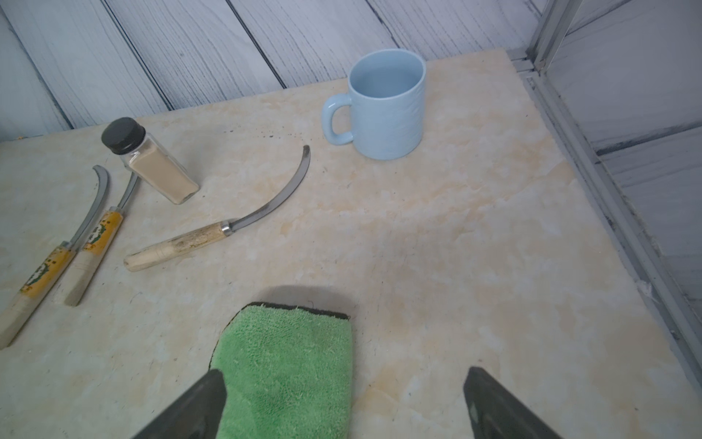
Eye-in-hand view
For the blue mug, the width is 4.5 inches.
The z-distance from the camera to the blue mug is 10.5 inches.
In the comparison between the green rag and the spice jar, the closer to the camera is the green rag.
